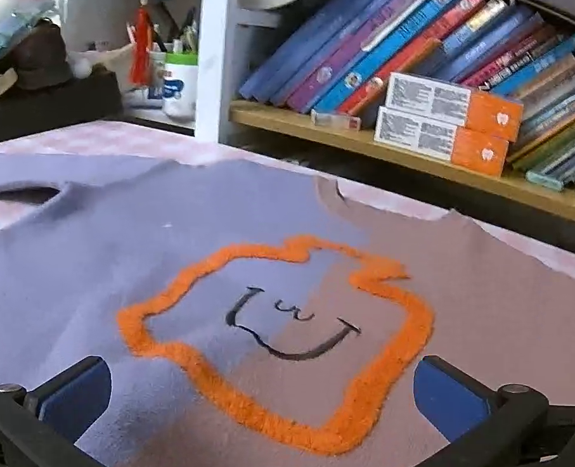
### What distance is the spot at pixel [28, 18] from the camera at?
roughly 21 in

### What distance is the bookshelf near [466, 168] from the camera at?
roughly 18 in

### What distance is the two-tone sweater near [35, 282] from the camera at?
roughly 9 in

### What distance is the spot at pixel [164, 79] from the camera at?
roughly 26 in

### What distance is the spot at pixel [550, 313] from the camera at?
roughly 11 in

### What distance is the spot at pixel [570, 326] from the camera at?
roughly 11 in

